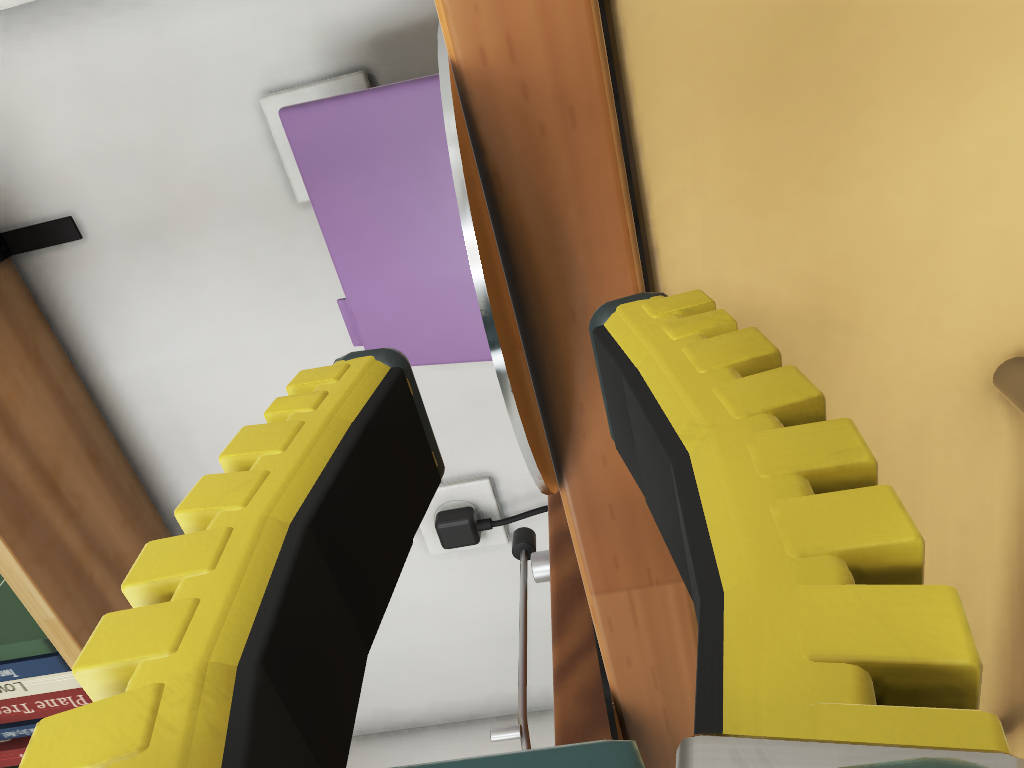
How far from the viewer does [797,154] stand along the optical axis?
6.50 inches

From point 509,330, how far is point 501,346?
0.68 inches

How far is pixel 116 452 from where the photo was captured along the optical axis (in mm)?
747

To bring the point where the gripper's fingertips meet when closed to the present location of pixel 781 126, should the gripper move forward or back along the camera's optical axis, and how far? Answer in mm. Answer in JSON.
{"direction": "forward", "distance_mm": 22}

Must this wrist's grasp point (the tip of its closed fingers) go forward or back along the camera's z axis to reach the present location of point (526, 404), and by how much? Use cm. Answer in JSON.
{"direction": "forward", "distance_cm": 2.9}

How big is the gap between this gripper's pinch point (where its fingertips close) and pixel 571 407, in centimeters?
5.0

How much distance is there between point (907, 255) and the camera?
0.577 ft

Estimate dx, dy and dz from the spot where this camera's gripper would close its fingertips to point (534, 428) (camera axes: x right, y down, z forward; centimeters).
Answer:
(0.5, 0.6, 3.5)

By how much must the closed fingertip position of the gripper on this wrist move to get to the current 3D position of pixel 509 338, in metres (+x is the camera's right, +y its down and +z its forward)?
(-0.001, -0.013, 0.021)

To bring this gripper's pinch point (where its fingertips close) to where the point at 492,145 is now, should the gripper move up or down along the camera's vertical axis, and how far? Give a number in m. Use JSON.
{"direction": "up", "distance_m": 0.052}

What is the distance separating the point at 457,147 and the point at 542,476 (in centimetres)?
7.2

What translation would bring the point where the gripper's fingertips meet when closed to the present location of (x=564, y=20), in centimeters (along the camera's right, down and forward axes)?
(1.0, -7.2, 0.6)

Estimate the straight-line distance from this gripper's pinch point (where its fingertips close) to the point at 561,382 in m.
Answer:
0.046

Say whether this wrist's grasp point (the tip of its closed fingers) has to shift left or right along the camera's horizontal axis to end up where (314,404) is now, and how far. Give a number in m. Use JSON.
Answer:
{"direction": "left", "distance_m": 0.032}

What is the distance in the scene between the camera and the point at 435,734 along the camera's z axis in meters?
0.942

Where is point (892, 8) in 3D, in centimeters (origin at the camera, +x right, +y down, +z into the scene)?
(7.3, -7.2, 15.1)

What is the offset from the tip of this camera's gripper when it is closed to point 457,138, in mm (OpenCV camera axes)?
(-10, -49, 3)

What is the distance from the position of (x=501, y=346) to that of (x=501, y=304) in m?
0.015

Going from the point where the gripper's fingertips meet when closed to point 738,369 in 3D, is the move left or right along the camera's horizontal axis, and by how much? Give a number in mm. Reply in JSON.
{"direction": "right", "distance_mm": 31}

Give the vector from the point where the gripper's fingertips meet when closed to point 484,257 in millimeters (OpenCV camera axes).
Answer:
(-5, -28, 8)
